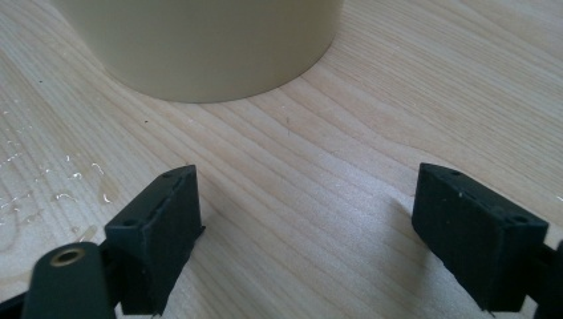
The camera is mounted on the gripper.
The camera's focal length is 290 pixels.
Query: Identify the one closer to the camera: the spot at pixel (202,114) or the spot at pixel (41,287).
Result: the spot at pixel (41,287)
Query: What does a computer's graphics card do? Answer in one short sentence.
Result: It produces the images that are shown on the screen.
Query: Camera-to-spot at pixel (189,63) range (cm)?
Result: approx. 10.7 cm
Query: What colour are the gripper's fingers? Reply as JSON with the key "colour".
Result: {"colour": "black"}
Query: How far from the camera would you say the spot @ (199,47) is (cm)?
Result: approx. 10.1 cm
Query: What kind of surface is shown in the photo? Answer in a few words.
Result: A light wood-grain surface
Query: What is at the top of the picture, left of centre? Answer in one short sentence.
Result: It is the lower part of a rounded, beige object, with the rest out of view.
Query: Range to the spot at pixel (294,178) (cm)?
Result: approx. 11.0 cm
